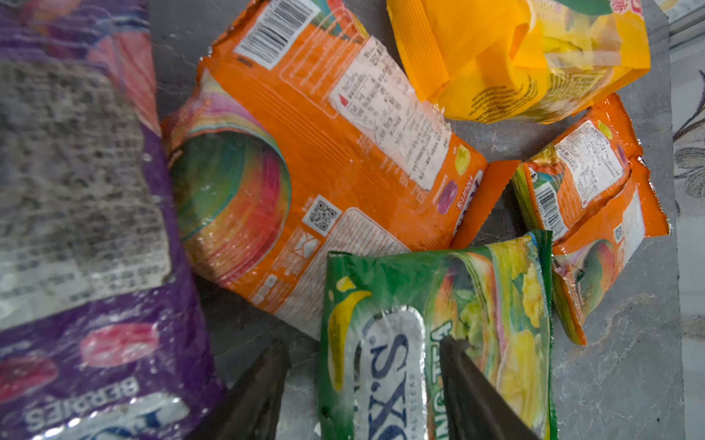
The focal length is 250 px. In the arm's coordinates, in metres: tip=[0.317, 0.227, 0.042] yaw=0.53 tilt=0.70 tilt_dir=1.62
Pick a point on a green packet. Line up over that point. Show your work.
Green packet: at (397, 301)
Spot straight below the gripper: (359, 353)
Offset right in the image ≈ 0.014 m
Offset up in the image ≈ 0.017 m
Image right, in the arm's axes = (cos(yaw), sin(yaw)) = (cos(0.53), sin(0.53)) = (0.863, 0.506)
Image up, in the arm's axes = (-sin(yaw), cos(yaw)) = (-0.506, 0.863)
Move = offset right × image right + offset up × image up = 0.014 × (0.863, 0.506) + 0.017 × (-0.506, 0.863) = (0.003, 0.022) m
Target = tip + move = (0.317, 0.227) + (0.003, 0.022) = (0.320, 0.249) m
Length of the move = √(0.003² + 0.022²) = 0.022 m
Already lined up (within 0.02 m)? 0.022 ≥ 0.02, so no
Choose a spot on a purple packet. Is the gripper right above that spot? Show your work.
Purple packet: at (106, 361)
Spot straight below the gripper: (359, 353)
Offset right in the image ≈ -0.075 m
Offset up in the image ≈ 0.009 m (measured in the arm's xy plane; from this camera angle, the point appears below the landing spot)
Image right, in the arm's axes = (cos(yaw), sin(yaw)) = (cos(0.53), sin(0.53)) = (0.863, 0.506)
Image up, in the arm's axes = (-sin(yaw), cos(yaw)) = (-0.506, 0.863)
Move = offset right × image right + offset up × image up = -0.075 × (0.863, 0.506) + 0.009 × (-0.506, 0.863) = (-0.069, -0.030) m
Target = tip + move = (0.317, 0.227) + (-0.069, -0.030) = (0.248, 0.197) m
Length of the move = √((-0.069)² + (-0.030)²) = 0.075 m
Lined up (within 0.02 m)? 0.075 ≥ 0.02, so no
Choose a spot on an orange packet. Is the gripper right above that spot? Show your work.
Orange packet: at (314, 162)
Spot straight below the gripper: (359, 353)
Offset right in the image ≈ -0.018 m
Offset up in the image ≈ 0.068 m
Image right, in the arm's axes = (cos(yaw), sin(yaw)) = (cos(0.53), sin(0.53)) = (0.863, 0.506)
Image up, in the arm's axes = (-sin(yaw), cos(yaw)) = (-0.506, 0.863)
Move = offset right × image right + offset up × image up = -0.018 × (0.863, 0.506) + 0.068 × (-0.506, 0.863) = (-0.050, 0.050) m
Target = tip + move = (0.317, 0.227) + (-0.050, 0.050) = (0.267, 0.277) m
Length of the move = √((-0.050)² + 0.050²) = 0.071 m
Lined up (within 0.02 m)? 0.071 ≥ 0.02, so no
